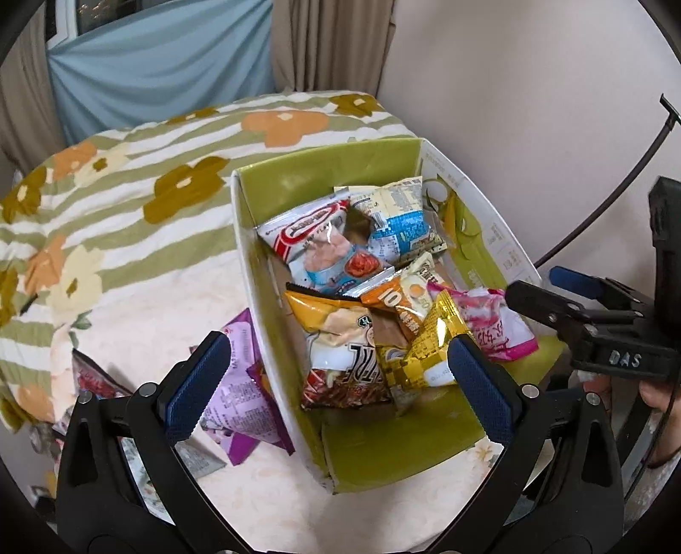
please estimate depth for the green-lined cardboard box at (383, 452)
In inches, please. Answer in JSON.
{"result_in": 6.4}

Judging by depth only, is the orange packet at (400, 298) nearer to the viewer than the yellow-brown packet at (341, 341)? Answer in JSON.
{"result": false}

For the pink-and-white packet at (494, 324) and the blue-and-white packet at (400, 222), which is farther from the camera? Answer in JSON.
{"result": "blue-and-white packet"}

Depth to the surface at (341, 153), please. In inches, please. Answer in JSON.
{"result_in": 11.5}

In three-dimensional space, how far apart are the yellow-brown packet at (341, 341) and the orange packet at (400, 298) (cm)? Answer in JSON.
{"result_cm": 8.7}

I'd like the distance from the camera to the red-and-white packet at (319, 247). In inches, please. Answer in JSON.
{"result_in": 10.3}

